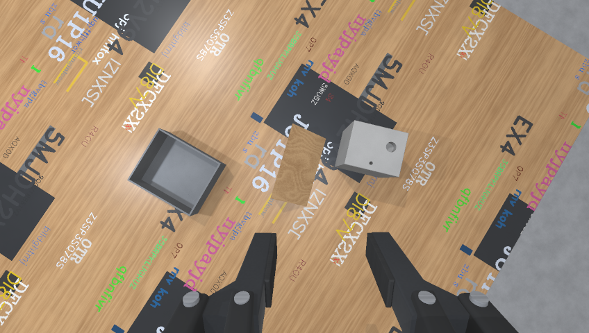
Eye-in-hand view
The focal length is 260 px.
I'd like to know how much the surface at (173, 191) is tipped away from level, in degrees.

0

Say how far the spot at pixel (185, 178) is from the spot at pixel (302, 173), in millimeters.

161

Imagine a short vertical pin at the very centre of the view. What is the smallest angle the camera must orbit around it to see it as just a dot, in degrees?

3

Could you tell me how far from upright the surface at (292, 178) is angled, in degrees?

53

